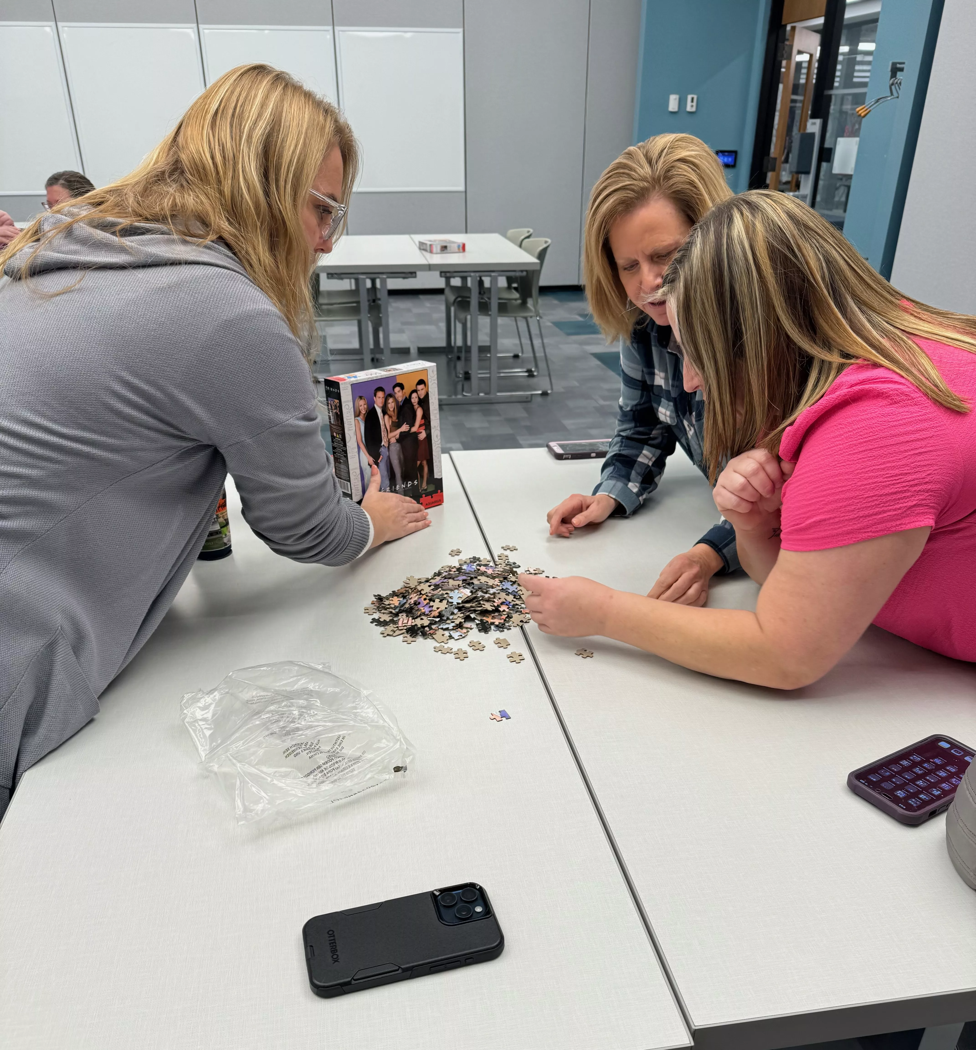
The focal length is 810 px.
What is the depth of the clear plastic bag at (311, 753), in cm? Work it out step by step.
Endpoints: (212, 772), (372, 696)
Real span ~ 22.7 cm
Apparent span = sqrt((372 - 212)**2 + (772 - 696)**2) = 177 px
Depth = focal length * real span / apparent span = 810 * 22.7 / 177 = 103.9 cm
